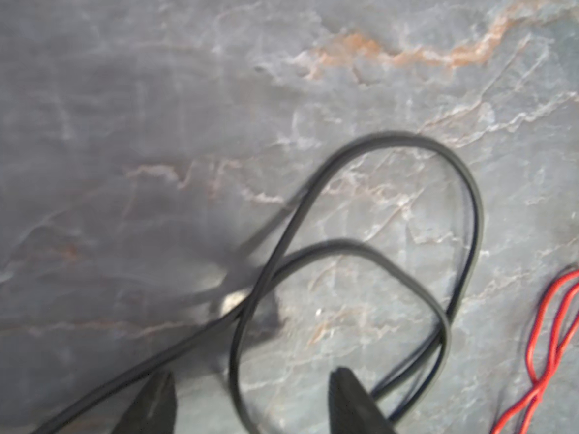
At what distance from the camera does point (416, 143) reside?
12.2 centimetres

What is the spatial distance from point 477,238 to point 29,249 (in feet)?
0.519

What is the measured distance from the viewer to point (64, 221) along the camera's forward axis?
73 mm

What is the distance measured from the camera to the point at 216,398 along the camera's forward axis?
106 millimetres

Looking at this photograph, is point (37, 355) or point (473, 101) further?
point (473, 101)

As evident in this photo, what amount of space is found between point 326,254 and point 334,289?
0.55 inches

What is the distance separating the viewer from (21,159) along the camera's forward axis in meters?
0.065

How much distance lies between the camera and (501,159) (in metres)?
0.148

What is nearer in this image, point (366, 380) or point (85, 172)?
point (85, 172)

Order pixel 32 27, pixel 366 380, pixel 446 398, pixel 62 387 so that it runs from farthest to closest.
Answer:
1. pixel 446 398
2. pixel 366 380
3. pixel 62 387
4. pixel 32 27

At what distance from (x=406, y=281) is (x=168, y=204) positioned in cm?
9.5

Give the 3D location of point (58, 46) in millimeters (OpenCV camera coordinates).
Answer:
(-50, -34, 64)

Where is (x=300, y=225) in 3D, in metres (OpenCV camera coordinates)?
(0.003, 0.002, 0.106)

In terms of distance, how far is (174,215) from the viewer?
0.281 feet

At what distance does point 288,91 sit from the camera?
9.4 centimetres

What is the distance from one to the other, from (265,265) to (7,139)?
72 mm

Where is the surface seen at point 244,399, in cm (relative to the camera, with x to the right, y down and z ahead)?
(-1.6, 5.6, 11.2)

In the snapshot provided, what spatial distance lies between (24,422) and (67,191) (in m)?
0.058

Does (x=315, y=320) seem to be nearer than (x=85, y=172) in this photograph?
No

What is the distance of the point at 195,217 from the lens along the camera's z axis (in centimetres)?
8.9

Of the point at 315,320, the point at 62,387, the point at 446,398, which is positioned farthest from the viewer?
the point at 446,398

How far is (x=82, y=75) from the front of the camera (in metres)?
0.068
